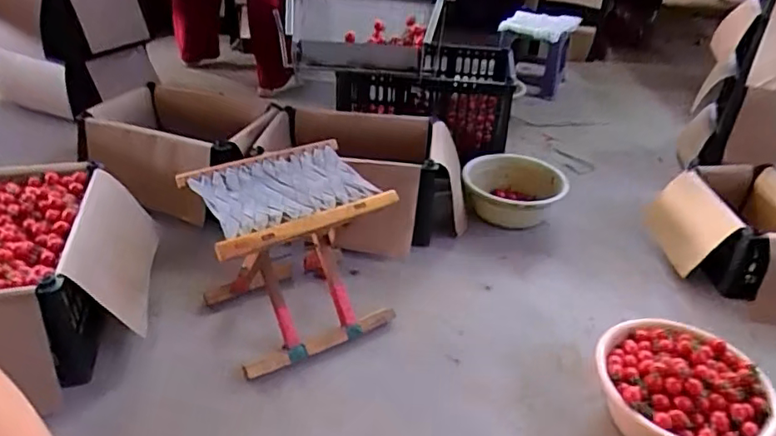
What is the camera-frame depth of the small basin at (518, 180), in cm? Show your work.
Edge pixels: (463, 187), (569, 187)
Physical size parallel to the image plane ~ 27.5 cm
Size in the image = 569 - 463 = 106 px
Focal length ~ 560 px
Depth = focal length * physical size / size in the image = 560 * 27.5 / 106 = 145.3 cm
